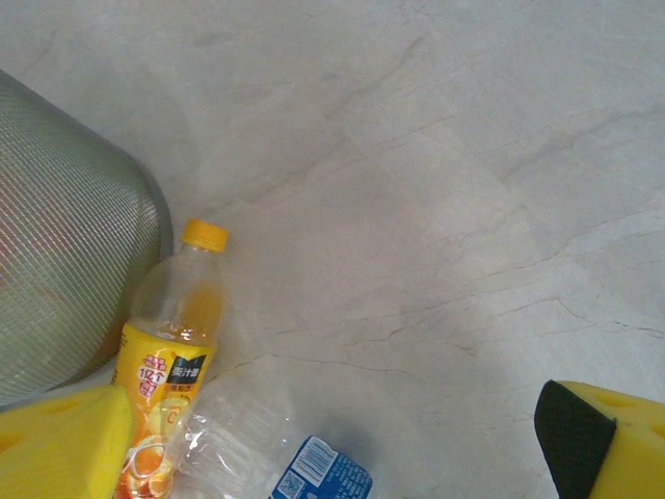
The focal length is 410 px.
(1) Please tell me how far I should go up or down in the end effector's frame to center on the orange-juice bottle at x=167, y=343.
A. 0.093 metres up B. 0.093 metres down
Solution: B
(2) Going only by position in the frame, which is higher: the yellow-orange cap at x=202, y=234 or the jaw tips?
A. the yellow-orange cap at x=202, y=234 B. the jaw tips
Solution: A
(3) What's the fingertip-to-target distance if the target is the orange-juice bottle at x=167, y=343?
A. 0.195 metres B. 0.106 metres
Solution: A
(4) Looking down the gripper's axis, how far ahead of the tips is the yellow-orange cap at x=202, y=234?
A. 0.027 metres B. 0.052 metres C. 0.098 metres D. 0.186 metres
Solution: D
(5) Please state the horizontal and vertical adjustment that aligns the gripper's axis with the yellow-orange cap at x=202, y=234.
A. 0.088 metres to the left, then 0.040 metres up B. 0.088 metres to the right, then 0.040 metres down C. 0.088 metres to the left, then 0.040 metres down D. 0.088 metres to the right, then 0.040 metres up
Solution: C
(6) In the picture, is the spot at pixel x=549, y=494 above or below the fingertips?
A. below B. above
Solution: A
